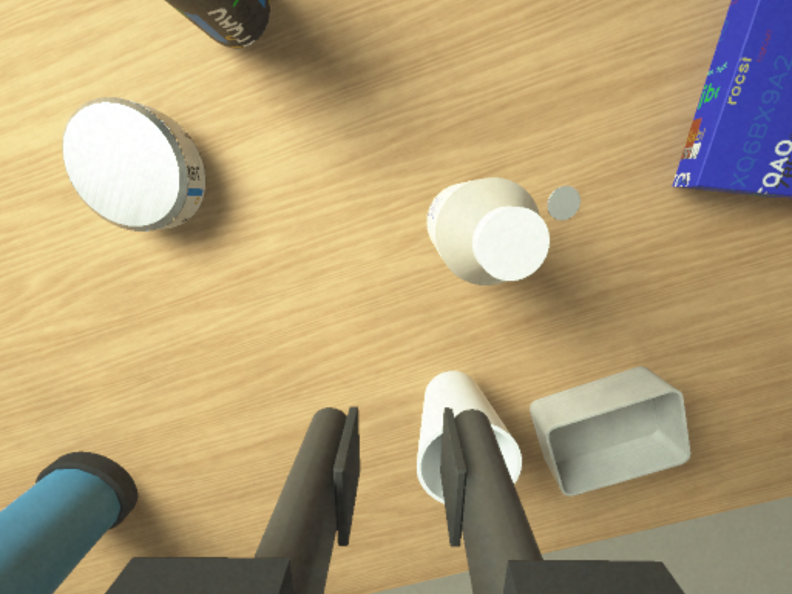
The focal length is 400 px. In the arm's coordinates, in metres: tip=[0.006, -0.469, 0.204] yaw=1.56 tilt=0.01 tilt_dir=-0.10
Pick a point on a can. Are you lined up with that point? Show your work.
Can: at (133, 164)
Where the gripper would land: (403, 268)
Gap right in the picture ~ -0.186 m
Gap up in the picture ~ 0.074 m
Picture right, in the arm's axes = (cos(yaw), sin(yaw)) = (cos(1.56), sin(1.56)) = (0.011, 1.000)
Picture up, in the arm's axes = (-sin(yaw), cos(yaw)) = (-1.000, 0.011)
Move = gap right * picture right + gap up * picture up = -0.186 * (0.011, 1.000) + 0.074 * (-1.000, 0.011) = (-0.076, -0.185) m
Goal = tip + move = (0.006, -0.469) + (-0.076, -0.185) = (-0.070, -0.654) m
Distance to move = sqrt((-0.076)**2 + (-0.185)**2) = 0.200 m
Lined up (within 0.02 m)? 0.200 >= 0.02, so no
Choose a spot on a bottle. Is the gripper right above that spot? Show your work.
Bottle: at (499, 235)
Where the gripper would land: (403, 268)
Gap right in the picture ~ 0.040 m
Gap up in the picture ~ 0.043 m
Picture right, in the arm's axes = (cos(yaw), sin(yaw)) = (cos(1.56), sin(1.56)) = (0.011, 1.000)
Picture up, in the arm's axes = (-sin(yaw), cos(yaw)) = (-1.000, 0.011)
Move = gap right * picture right + gap up * picture up = 0.040 * (0.011, 1.000) + 0.043 * (-1.000, 0.011) = (-0.043, 0.040) m
Goal = tip + move = (0.006, -0.469) + (-0.043, 0.040) = (-0.037, -0.429) m
Distance to move = sqrt((-0.043)**2 + 0.040**2) = 0.059 m
Lined up (within 0.02 m)? 0.059 >= 0.02, so no
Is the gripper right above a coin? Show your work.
Coin: at (564, 202)
Where the gripper would land: (403, 268)
Gap right in the picture ~ 0.126 m
Gap up in the picture ~ 0.055 m
Picture right, in the arm's axes = (cos(yaw), sin(yaw)) = (cos(1.56), sin(1.56)) = (0.011, 1.000)
Picture up, in the arm's axes = (-sin(yaw), cos(yaw)) = (-1.000, 0.011)
Move = gap right * picture right + gap up * picture up = 0.126 * (0.011, 1.000) + 0.055 * (-1.000, 0.011) = (-0.054, 0.127) m
Goal = tip + move = (0.006, -0.469) + (-0.054, 0.127) = (-0.048, -0.342) m
Distance to move = sqrt((-0.054)**2 + 0.127**2) = 0.138 m
Lined up (within 0.02 m)? 0.138 >= 0.02, so no
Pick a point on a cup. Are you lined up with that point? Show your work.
Cup: at (460, 398)
Where the gripper would land: (403, 268)
Gap right in the picture ~ 0.046 m
Gap up in the picture ~ -0.087 m
Picture right, in the arm's axes = (cos(yaw), sin(yaw)) = (cos(1.56), sin(1.56)) = (0.011, 1.000)
Picture up, in the arm's axes = (-sin(yaw), cos(yaw)) = (-1.000, 0.011)
Move = gap right * picture right + gap up * picture up = 0.046 * (0.011, 1.000) + (-0.087) * (-1.000, 0.011) = (0.088, 0.045) m
Goal = tip + move = (0.006, -0.469) + (0.088, 0.045) = (0.094, -0.424) m
Distance to move = sqrt(0.088**2 + 0.045**2) = 0.099 m
Lined up (within 0.02 m)? 0.099 >= 0.02, so no
